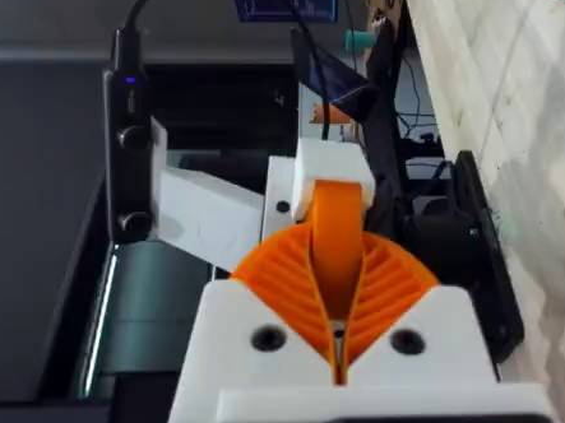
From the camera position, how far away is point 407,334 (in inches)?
5.41

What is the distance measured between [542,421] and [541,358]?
0.265 m

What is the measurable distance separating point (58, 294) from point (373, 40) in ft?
8.153

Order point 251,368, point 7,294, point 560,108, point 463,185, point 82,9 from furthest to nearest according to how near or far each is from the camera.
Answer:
point 82,9 > point 7,294 > point 463,185 > point 560,108 > point 251,368

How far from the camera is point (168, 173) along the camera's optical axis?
349 mm

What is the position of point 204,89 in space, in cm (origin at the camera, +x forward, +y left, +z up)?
(412.4, 66.8, 106.1)

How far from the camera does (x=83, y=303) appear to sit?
10.520 feet

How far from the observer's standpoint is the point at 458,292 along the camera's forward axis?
15.1 centimetres

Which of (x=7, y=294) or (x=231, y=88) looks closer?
(x=7, y=294)

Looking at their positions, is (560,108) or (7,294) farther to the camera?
(7,294)

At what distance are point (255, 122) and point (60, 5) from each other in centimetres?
182.8

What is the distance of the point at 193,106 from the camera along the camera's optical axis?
401.4 cm

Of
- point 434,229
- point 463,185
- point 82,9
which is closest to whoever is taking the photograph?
point 434,229

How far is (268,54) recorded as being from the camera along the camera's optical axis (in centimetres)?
430.7

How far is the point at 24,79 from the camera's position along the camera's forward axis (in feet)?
13.735

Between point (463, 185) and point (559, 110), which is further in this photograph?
point (463, 185)

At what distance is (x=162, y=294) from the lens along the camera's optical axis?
348.0 cm

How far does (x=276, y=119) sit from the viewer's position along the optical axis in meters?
3.918

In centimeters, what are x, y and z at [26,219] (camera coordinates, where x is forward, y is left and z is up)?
(342.4, 177.6, -5.7)

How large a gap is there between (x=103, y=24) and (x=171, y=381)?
10.819 feet

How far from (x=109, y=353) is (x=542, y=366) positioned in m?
3.329

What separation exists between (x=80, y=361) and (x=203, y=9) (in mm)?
2841

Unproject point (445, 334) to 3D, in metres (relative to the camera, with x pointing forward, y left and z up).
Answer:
(0.134, -0.048, -0.036)
